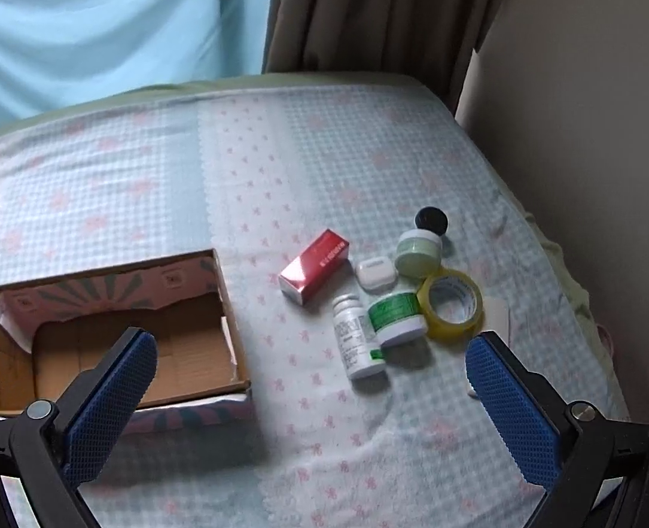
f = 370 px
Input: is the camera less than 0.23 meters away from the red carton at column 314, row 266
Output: no
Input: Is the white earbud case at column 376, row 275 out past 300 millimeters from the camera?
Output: yes
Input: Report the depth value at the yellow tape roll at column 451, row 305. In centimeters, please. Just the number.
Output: 56.4
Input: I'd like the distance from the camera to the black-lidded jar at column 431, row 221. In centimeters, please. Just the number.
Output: 59.2
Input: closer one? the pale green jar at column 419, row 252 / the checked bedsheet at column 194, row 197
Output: pale green jar
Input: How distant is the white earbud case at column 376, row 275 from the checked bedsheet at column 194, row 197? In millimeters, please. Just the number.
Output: 349
